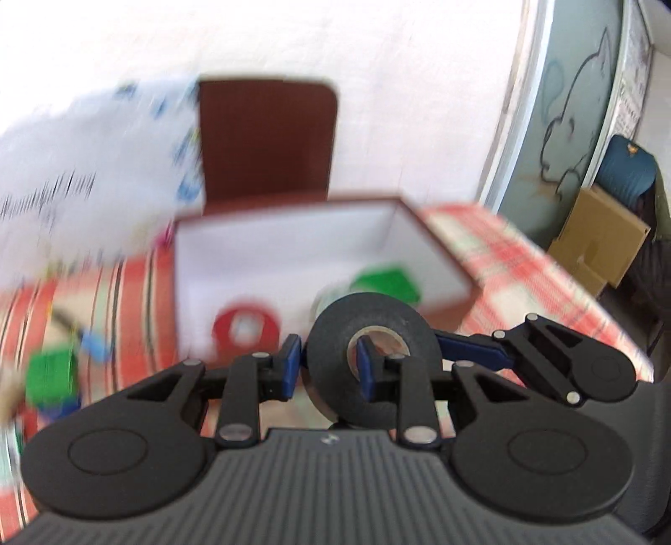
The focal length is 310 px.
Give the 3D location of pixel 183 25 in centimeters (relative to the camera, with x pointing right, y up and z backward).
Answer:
(-17.9, 30.3, -27.0)

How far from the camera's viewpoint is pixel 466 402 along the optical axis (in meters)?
0.075

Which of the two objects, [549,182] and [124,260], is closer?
[124,260]

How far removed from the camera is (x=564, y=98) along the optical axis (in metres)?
0.667

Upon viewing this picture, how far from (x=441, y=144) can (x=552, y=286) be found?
1.196ft

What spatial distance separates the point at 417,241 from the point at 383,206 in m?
0.065

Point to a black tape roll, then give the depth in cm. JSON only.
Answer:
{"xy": [373, 330], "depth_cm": 14.5}

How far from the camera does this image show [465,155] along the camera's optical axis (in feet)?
2.125

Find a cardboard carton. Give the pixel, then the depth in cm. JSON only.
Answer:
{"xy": [595, 243], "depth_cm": 93.3}

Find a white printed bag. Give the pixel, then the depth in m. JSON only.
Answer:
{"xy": [84, 180], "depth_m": 0.303}

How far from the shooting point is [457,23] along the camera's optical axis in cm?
41.9

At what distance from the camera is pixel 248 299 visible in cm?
36.1

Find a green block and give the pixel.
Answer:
(50, 372)

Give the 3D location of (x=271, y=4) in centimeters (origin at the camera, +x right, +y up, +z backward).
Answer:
(-7.3, 35.2, -30.0)

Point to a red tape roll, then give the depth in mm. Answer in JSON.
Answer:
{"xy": [245, 330], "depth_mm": 313}

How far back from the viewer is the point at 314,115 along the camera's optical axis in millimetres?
419

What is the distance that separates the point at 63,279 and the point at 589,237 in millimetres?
1606

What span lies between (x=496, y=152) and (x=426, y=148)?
0.817 ft

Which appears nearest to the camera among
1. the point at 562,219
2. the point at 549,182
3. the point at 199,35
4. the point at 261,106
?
the point at 199,35

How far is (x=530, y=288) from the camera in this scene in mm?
453

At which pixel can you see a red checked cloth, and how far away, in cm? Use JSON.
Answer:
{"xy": [524, 273], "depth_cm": 48.1}

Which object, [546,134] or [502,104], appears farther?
[546,134]

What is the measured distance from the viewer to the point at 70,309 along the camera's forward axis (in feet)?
0.975
